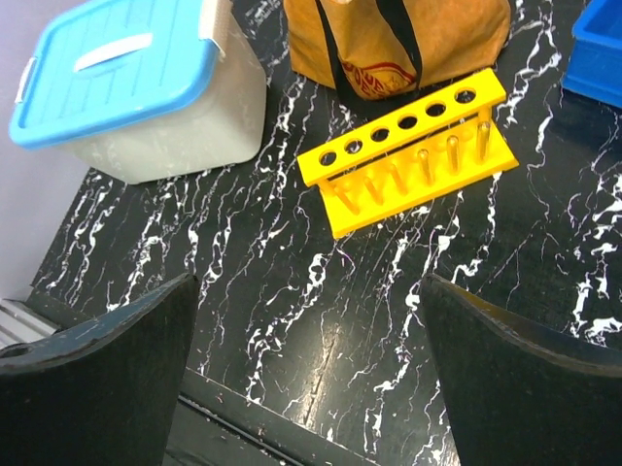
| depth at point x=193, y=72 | 42.1 centimeters |
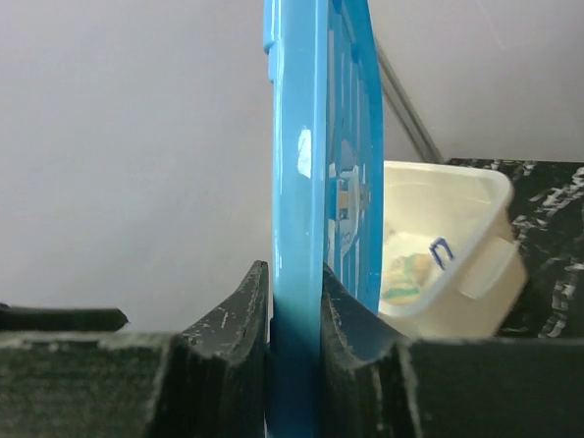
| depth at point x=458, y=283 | 43.0 centimeters |
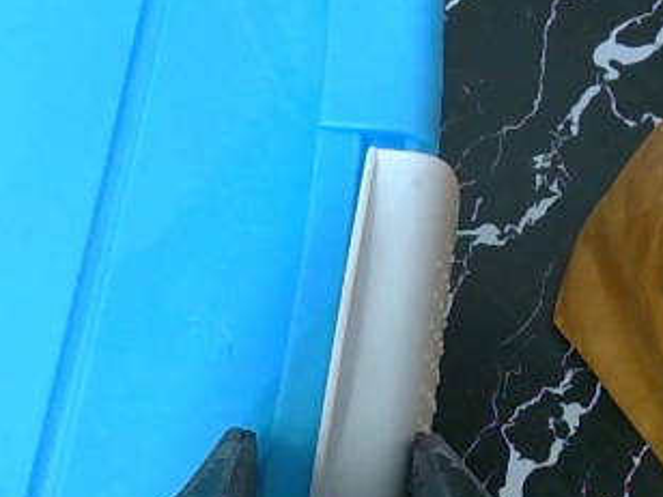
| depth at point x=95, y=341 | 16.6 centimeters |
